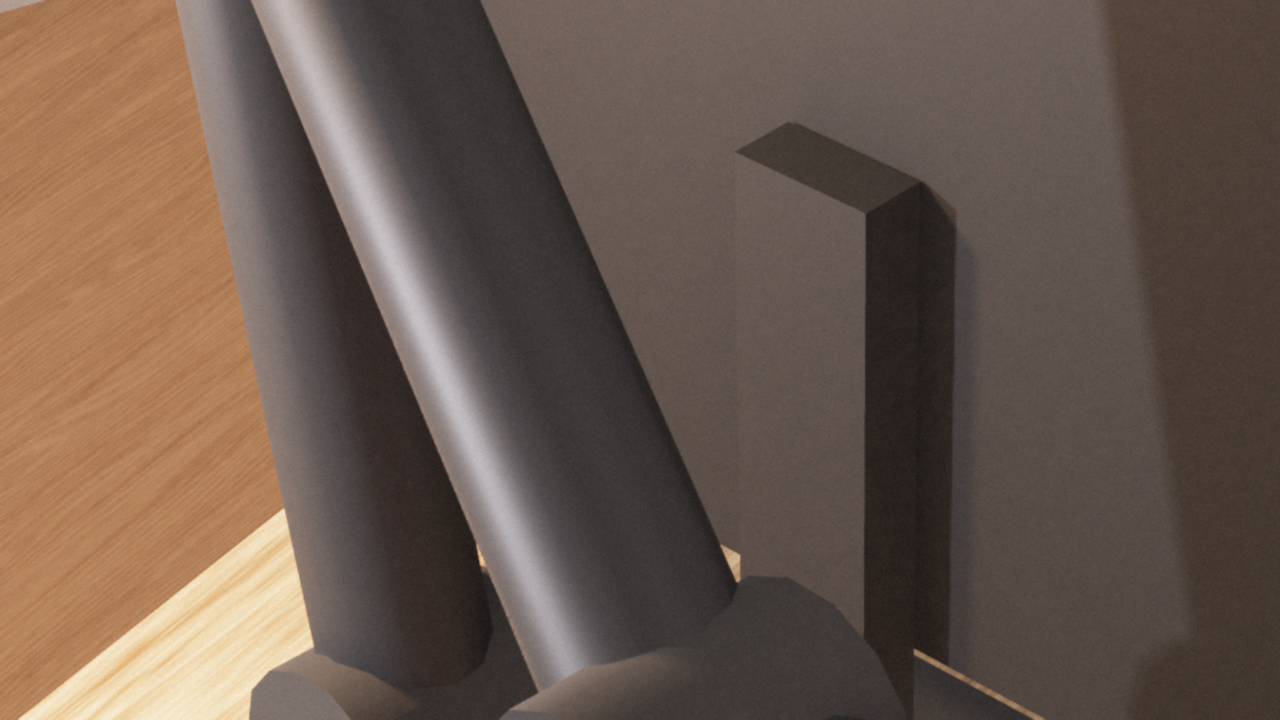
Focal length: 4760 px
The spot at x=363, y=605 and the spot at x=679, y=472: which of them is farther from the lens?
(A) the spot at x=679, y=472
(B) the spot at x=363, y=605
B
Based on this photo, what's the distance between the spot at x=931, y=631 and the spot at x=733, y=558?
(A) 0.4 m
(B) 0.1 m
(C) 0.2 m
C
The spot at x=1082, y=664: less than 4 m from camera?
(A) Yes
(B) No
A
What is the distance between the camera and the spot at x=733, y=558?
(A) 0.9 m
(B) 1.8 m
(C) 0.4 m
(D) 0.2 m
B
